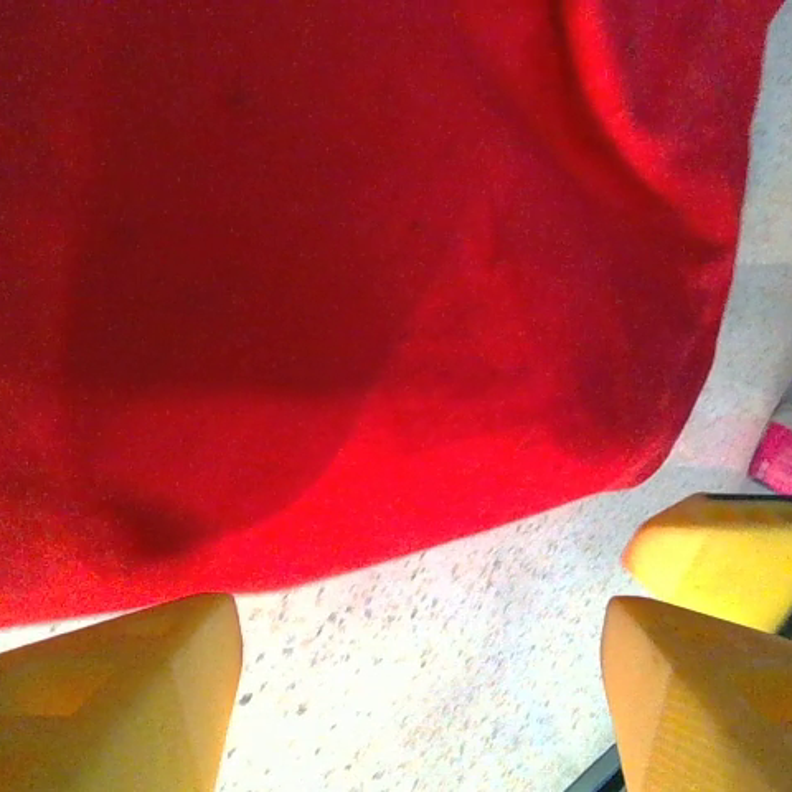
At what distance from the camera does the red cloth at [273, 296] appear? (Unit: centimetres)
13
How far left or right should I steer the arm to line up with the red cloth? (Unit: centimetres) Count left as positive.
3
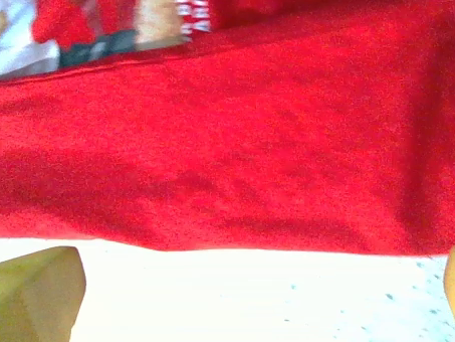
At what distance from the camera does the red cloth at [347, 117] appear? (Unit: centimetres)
17
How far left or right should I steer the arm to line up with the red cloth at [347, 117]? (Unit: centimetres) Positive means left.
-4
